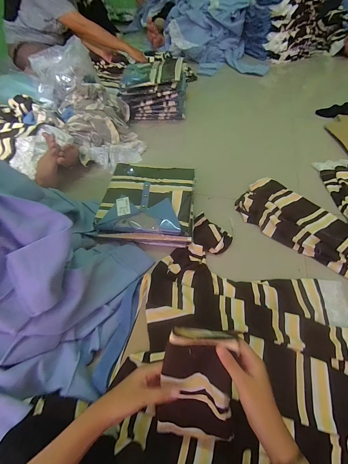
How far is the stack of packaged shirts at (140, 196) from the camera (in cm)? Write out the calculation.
Endpoints: (97, 209), (193, 209)
Actual size ≈ 30.1 cm
Size in the image = 193 - 97 = 96 px
Focal length ≈ 230 px
Distance from the camera = focal length * actual size / size in the image = 230 * 30.1 / 96 = 72.1 cm
